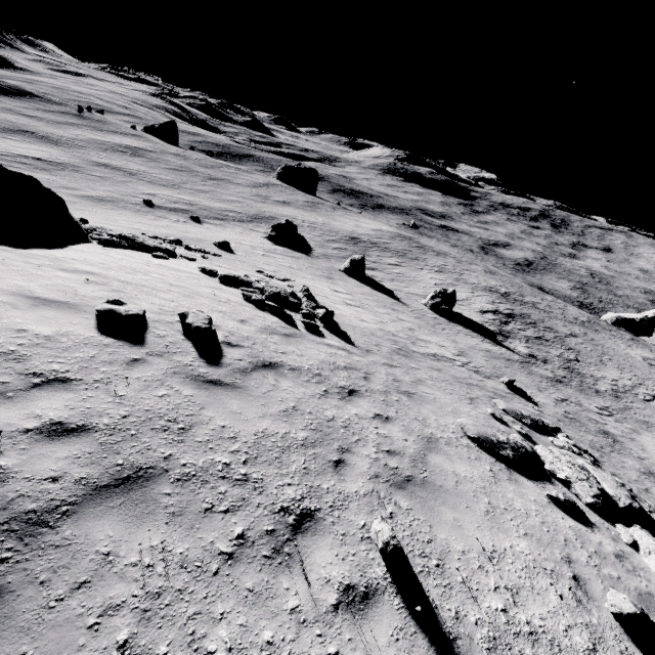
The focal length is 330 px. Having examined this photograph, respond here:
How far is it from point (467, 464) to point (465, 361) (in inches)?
458

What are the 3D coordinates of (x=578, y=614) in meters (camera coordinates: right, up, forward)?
(3.49, -3.98, 4.54)

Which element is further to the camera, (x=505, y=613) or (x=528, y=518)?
(x=528, y=518)

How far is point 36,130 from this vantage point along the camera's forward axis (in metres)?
60.8

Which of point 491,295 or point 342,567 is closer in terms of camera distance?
point 342,567

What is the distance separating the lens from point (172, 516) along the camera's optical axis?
3.74m

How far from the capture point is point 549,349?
28.6 meters

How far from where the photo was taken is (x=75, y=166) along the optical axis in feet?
150

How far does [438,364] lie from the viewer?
14992 mm

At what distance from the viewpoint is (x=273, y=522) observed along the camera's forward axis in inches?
164

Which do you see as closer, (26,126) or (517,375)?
(517,375)

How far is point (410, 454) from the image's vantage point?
262 inches

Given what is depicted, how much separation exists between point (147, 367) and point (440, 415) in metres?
7.53

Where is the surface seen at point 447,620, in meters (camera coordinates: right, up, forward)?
(1.42, -3.47, 3.87)

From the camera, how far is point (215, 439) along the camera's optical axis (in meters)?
5.01

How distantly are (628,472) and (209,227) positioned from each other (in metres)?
37.2

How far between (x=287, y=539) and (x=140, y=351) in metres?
4.47

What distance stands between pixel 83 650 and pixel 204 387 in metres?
3.83

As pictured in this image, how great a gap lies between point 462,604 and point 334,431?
313cm

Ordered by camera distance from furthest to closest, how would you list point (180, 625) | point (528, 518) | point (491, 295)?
1. point (491, 295)
2. point (528, 518)
3. point (180, 625)

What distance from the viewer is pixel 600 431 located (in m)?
15.9

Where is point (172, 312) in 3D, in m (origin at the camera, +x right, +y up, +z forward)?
(-4.08, 0.39, 8.61)

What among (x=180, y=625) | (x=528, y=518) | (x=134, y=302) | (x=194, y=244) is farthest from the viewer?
(x=194, y=244)
